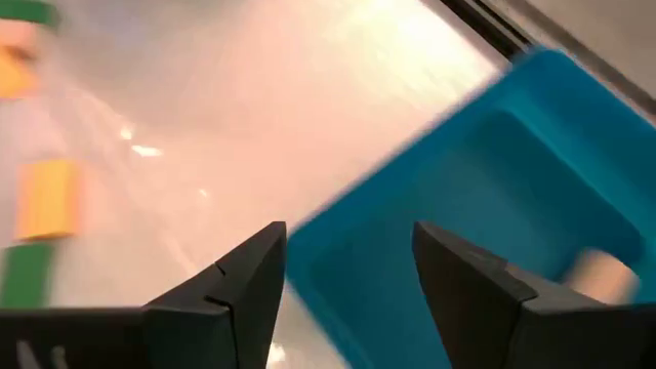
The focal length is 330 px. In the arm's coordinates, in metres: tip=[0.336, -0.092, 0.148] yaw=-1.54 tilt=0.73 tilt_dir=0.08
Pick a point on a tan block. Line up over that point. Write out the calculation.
Tan block: at (601, 272)
Where the gripper would land: (347, 279)
Error right in the image ≈ 0.172 m
Error up in the image ≈ 0.002 m
Image right, in the arm's axes = (cos(yaw), sin(yaw)) = (cos(-1.54), sin(-1.54)) = (0.031, -1.000)
Image up, in the arm's axes = (-sin(yaw), cos(yaw)) = (1.000, 0.031)
Move = error right × image right + error up × image up = 0.172 × (0.031, -1.000) + 0.002 × (1.000, 0.031) = (0.007, -0.172) m
Target = tip + move = (0.336, -0.092) + (0.007, -0.172) = (0.343, -0.264) m
Length of the move = √(0.007² + (-0.172)²) = 0.172 m
Lined up before moving (within 0.02 m)? 0.172 ≥ 0.02, so no
